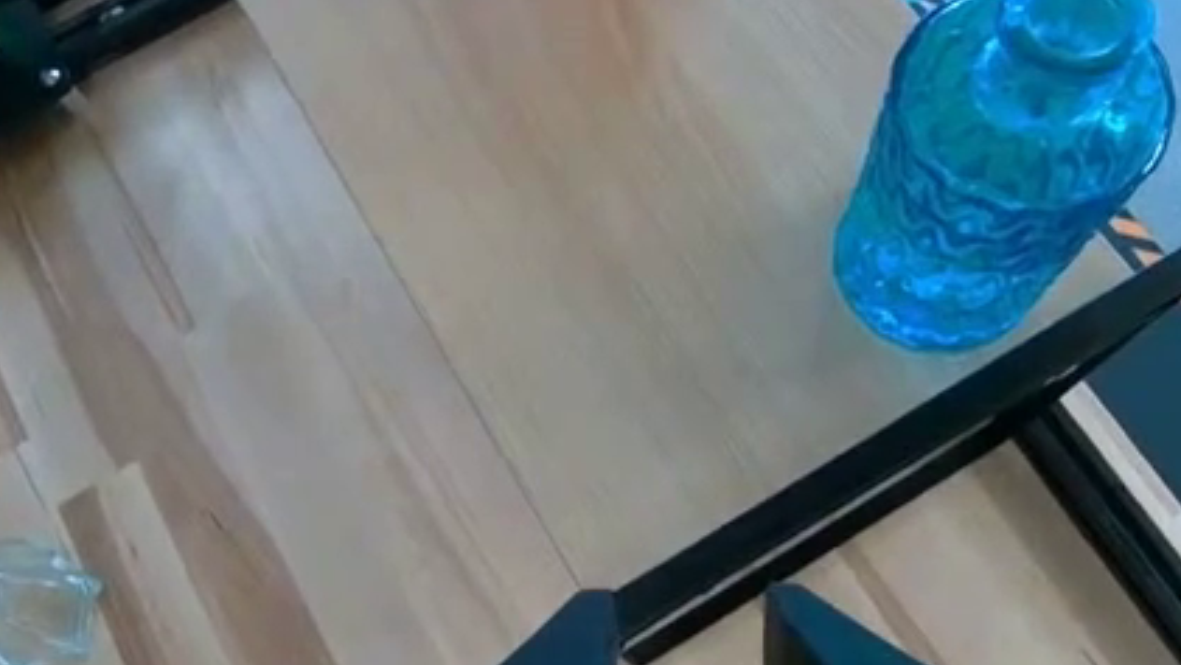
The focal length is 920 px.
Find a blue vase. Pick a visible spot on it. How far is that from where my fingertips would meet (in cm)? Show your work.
Where the fingertips would meet: pixel (691, 627), depth ≈ 10.9 cm
Blue vase: pixel (1025, 116), depth ≈ 19.1 cm
Ahead = object depth − fingertip depth = 19.1 − 10.9 = 8.2 cm
Right of the fingertips ≈ 7.8 cm
Down from the fingertips ≈ -9.3 cm
Distance = √(ahead² + right² + down²) = √(8.2² + 7.8² + (-9.3)²) = 14.6 cm
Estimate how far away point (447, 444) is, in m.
0.439
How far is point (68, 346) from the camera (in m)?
0.466
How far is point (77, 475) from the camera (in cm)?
44.8
